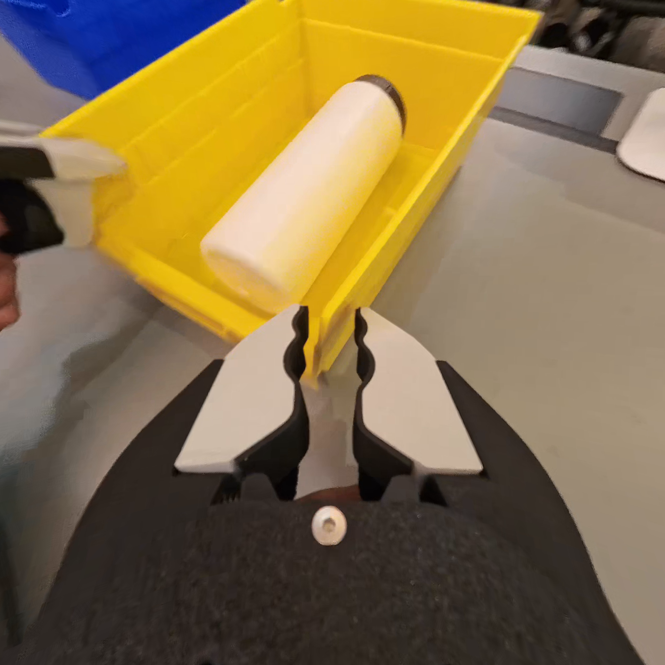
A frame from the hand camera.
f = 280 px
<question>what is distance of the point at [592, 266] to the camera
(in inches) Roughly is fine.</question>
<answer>Close to 9 in.</answer>
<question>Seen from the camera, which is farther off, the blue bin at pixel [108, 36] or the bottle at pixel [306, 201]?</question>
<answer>The blue bin is further away.</answer>
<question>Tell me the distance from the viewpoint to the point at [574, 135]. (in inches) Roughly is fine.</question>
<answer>Roughly 12 in.</answer>
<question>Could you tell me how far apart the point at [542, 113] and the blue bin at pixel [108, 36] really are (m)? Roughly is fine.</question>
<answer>I get 0.52 m.</answer>
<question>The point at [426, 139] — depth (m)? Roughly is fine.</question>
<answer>It's roughly 0.28 m from the lens.</answer>
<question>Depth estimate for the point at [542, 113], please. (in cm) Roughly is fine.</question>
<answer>Depth: 31 cm.</answer>
